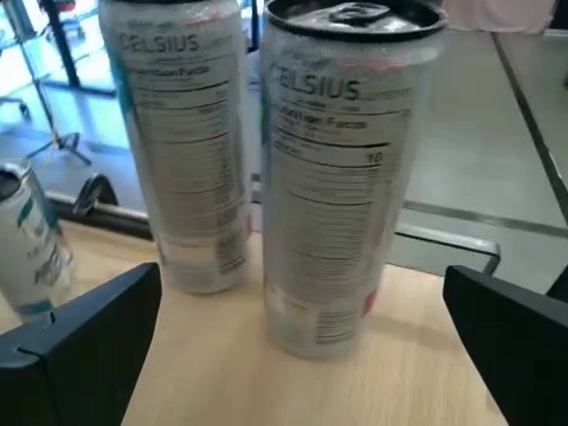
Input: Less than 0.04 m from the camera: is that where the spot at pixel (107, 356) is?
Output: No
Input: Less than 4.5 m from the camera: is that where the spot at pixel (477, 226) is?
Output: Yes
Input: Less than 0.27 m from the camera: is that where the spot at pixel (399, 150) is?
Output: Yes
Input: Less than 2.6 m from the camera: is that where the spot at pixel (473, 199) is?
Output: Yes
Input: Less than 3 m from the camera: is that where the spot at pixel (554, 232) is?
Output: Yes
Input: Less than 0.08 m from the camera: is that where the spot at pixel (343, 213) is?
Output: No
